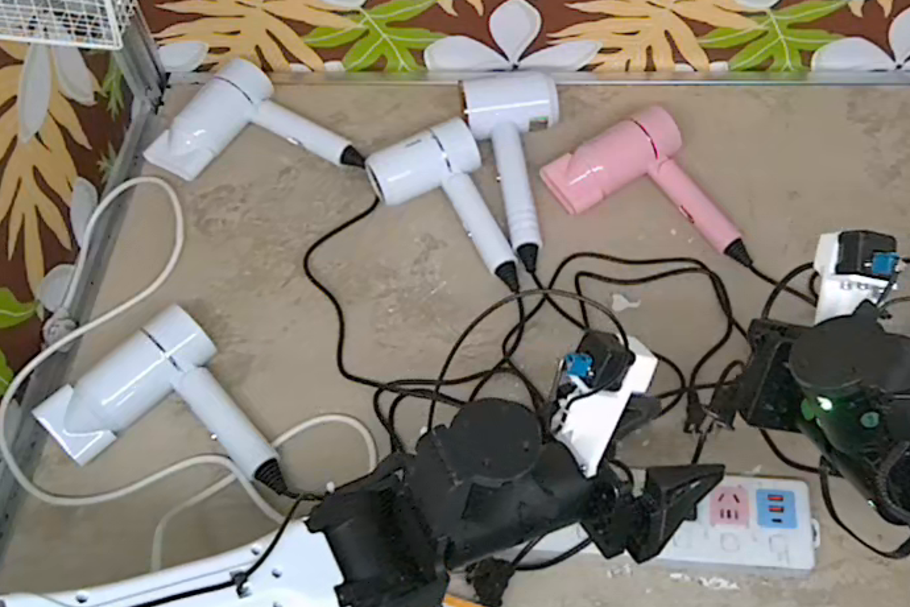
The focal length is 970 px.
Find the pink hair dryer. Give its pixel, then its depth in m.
(638, 148), 1.094 m
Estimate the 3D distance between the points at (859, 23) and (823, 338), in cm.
74.8
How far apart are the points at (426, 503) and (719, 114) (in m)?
0.730
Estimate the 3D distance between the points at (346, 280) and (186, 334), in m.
0.174
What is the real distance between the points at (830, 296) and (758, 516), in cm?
30.2
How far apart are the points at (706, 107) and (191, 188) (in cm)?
62.5
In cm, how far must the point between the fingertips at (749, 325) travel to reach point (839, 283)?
11.0
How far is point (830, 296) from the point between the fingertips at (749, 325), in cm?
11.0
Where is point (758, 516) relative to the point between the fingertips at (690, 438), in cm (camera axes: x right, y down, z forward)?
7.8, 10.4, 13.0
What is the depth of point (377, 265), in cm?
105.8
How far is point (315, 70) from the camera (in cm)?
126.9
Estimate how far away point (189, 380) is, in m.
0.928
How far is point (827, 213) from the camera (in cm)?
110.4
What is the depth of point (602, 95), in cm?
122.1
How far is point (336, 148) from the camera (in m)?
1.130
